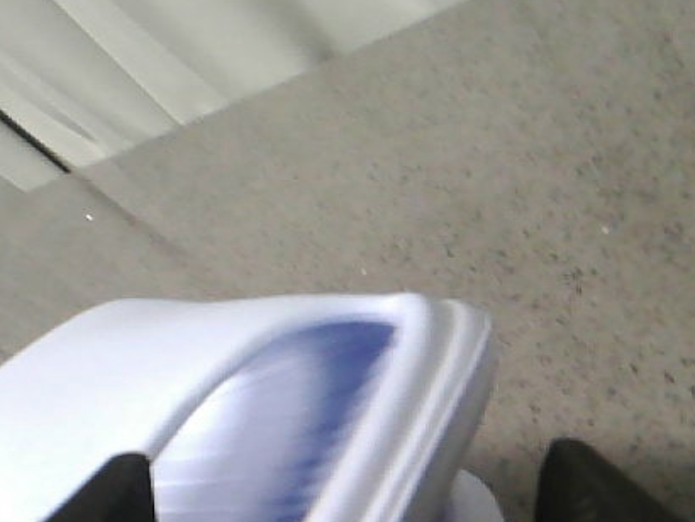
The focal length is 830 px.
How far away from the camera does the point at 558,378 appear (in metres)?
0.328

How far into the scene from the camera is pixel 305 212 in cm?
54.9

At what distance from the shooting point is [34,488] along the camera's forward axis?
172 millimetres

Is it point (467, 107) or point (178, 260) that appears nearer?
point (467, 107)

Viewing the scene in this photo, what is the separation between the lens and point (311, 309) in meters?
0.167

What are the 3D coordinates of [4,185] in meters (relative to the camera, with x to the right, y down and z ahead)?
(-0.430, -0.094, 1.048)

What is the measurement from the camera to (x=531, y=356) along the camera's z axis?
345 millimetres

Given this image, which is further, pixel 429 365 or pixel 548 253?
pixel 548 253

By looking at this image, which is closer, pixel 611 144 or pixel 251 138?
pixel 611 144

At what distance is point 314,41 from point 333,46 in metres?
0.016

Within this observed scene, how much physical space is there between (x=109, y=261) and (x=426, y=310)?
63.1cm

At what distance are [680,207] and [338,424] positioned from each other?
0.770 ft

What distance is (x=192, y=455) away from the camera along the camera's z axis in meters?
0.176

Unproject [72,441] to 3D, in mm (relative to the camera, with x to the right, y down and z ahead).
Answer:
(-58, 38, 174)

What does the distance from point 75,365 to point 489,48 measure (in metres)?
0.391

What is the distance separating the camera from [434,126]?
19.98 inches

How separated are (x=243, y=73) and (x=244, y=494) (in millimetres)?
594

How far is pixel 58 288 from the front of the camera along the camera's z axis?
770mm

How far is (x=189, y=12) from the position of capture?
676 millimetres

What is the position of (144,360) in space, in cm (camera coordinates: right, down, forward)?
(-4.4, 2.2, 18.1)

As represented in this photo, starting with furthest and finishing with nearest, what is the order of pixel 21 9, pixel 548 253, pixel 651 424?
pixel 21 9, pixel 548 253, pixel 651 424

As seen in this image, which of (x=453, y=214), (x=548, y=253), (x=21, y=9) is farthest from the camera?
(x=21, y=9)

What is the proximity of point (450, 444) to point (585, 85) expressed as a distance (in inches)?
14.06
